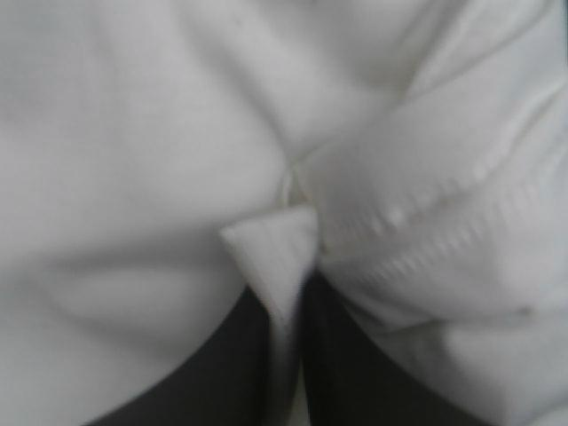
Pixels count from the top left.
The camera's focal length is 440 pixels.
Input: The T-shirt at x=133, y=151, relative to the gripper: left side or right side? Tell me briefly.
Output: left
Input: What is the projected distance from the fingertips to the T-shirt at x=133, y=151 along the approach direction? (Unit: millimetres) Tell me briefly.
Output: Looks like 13mm.
Input: In the camera's picture, would you move the gripper up or down to point at the T-shirt at x=133, y=151? Tell me briefly.
Output: Up, in the camera frame.
